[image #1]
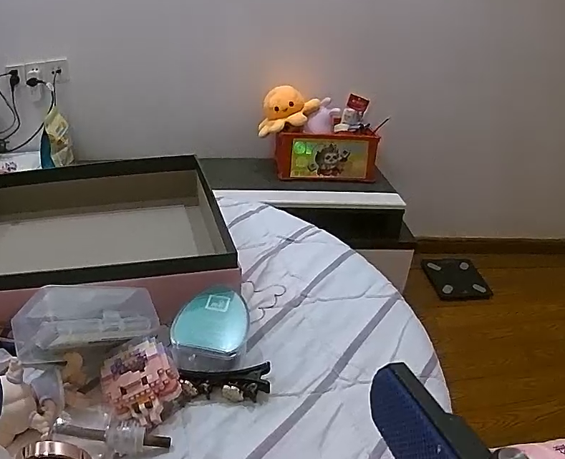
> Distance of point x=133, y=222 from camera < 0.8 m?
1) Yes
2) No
1) Yes
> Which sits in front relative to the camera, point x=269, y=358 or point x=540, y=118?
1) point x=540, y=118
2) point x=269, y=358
2) point x=269, y=358
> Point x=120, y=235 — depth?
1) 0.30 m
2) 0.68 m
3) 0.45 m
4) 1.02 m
3) 0.45 m
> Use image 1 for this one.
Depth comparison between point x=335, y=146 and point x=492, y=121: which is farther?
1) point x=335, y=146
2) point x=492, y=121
2) point x=492, y=121
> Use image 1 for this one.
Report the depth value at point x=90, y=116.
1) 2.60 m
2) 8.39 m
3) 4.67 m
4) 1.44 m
4) 1.44 m
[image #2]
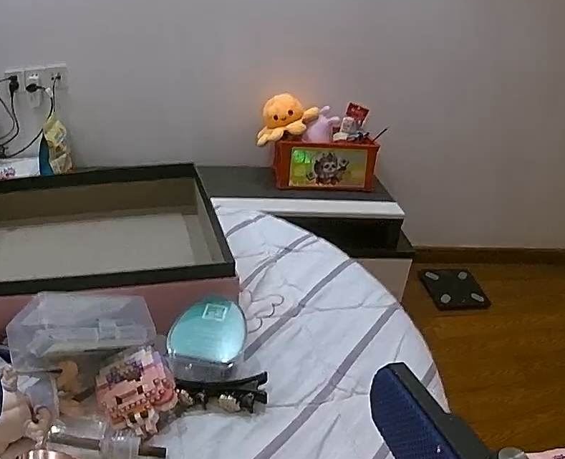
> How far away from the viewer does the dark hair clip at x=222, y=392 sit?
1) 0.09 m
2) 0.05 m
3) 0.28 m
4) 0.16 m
3) 0.28 m
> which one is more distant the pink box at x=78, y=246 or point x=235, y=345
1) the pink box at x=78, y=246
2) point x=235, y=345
1) the pink box at x=78, y=246
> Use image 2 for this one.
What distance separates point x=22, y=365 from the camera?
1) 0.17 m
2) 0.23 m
2) 0.23 m
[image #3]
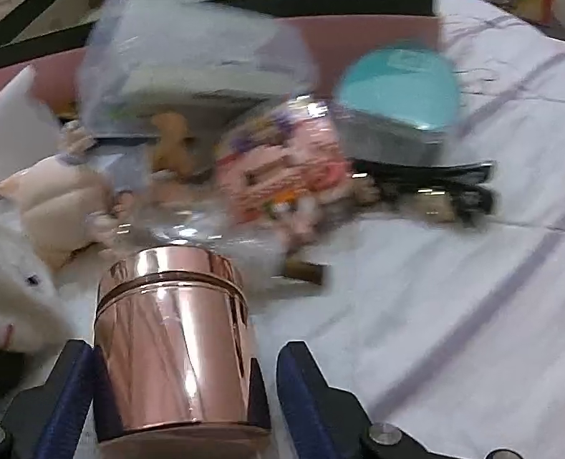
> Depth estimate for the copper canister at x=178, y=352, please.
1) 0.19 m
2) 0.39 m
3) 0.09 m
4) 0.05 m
3) 0.09 m
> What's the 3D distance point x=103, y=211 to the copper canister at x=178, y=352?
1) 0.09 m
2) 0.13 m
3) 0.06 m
1) 0.09 m
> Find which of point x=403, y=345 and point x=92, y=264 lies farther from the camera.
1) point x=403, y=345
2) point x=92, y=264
2) point x=92, y=264
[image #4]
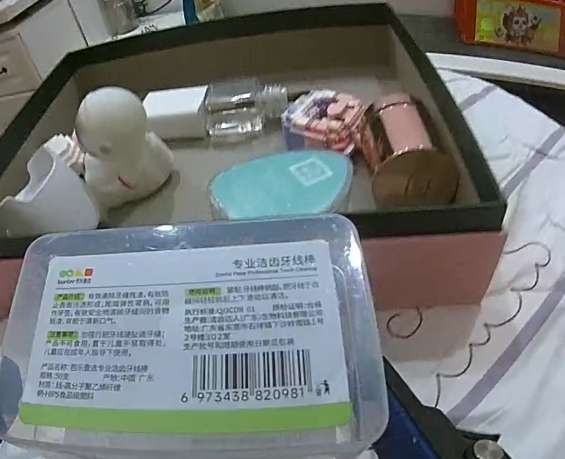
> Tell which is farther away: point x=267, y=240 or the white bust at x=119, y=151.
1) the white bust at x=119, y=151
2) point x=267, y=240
1) the white bust at x=119, y=151
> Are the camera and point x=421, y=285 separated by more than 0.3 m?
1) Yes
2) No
2) No
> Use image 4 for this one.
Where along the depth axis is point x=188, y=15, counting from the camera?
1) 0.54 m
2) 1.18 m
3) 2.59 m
2) 1.18 m
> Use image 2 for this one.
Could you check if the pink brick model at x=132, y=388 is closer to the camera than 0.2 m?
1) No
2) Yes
1) No
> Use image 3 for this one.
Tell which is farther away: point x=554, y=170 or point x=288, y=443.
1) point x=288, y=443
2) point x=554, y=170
2) point x=554, y=170
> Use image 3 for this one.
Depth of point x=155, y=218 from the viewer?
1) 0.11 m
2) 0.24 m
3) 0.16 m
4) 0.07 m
3) 0.16 m
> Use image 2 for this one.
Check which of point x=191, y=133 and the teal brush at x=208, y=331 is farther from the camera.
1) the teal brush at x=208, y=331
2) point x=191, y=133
2) point x=191, y=133
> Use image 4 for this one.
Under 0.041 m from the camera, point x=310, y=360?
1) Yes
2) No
2) No
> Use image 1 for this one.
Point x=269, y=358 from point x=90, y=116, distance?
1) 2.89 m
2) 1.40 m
2) 1.40 m
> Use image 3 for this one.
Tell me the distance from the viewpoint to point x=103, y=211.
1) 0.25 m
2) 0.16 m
2) 0.16 m
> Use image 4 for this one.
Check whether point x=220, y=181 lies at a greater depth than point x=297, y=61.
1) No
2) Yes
1) No
